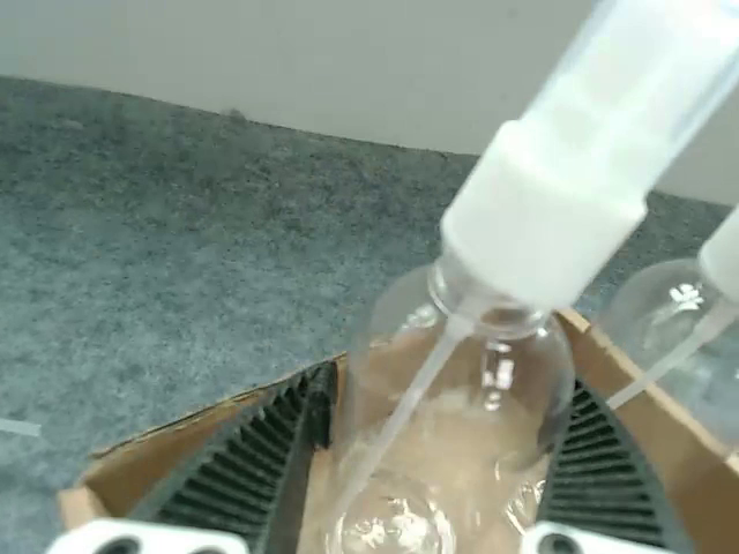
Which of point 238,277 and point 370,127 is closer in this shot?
point 238,277

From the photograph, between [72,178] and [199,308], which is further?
[72,178]

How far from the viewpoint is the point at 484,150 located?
0.33 m

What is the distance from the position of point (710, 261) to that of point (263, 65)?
258 mm

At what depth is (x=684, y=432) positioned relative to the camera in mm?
120

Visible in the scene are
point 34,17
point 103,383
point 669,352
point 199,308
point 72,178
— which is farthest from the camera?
point 34,17

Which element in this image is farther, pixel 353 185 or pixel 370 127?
pixel 370 127

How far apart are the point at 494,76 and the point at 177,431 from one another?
25.6 cm

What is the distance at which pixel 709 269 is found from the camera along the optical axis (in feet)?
0.35

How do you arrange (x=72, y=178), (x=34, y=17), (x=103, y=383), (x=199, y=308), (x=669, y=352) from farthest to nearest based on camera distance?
(x=34, y=17) > (x=72, y=178) > (x=199, y=308) > (x=103, y=383) > (x=669, y=352)

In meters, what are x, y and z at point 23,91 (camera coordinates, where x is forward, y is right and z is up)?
(0.287, -0.199, 0.103)

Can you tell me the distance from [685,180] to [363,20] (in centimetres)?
23.5

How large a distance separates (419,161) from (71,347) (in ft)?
0.68

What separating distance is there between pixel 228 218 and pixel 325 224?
4.6 cm

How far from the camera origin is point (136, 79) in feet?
0.98

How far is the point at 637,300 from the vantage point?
0.390 feet

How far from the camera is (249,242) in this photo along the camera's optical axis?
238 mm

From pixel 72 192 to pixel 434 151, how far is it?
19.9 centimetres

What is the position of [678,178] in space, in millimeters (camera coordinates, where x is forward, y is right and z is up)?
(347, 195, 66)

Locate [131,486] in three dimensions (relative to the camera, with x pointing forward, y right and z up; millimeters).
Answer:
(123, -59, -49)

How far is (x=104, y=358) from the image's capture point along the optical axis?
0.18m

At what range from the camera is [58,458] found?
6.12 inches

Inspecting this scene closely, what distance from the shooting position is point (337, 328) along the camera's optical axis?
21.3cm
